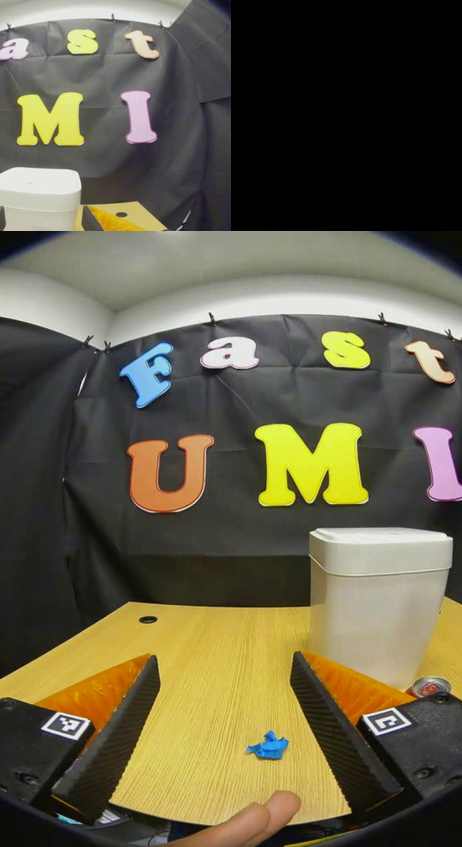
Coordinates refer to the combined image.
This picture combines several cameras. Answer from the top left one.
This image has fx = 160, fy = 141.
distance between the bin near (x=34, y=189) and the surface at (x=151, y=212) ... 77.6 cm.
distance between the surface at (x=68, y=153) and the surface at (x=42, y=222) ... 52.0 cm.
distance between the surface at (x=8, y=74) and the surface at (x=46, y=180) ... 80.4 cm.
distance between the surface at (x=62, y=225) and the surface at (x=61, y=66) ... 85.4 cm.
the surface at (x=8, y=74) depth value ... 75.9 cm.
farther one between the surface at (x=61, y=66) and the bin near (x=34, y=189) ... The surface at (x=61, y=66).
